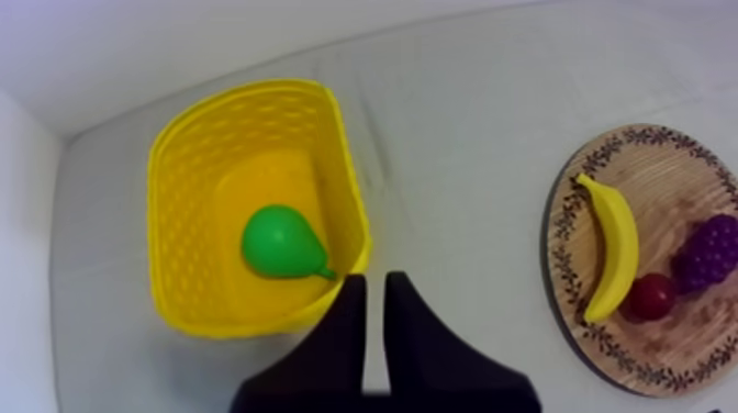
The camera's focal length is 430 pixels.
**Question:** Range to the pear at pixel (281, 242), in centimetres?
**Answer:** 38.2cm

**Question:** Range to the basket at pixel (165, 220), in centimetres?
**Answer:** 37.3cm

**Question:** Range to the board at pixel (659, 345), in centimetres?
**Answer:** 35.7cm

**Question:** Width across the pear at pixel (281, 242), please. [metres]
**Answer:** 0.075m

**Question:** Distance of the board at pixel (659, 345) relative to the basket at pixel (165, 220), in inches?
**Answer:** 20.5in

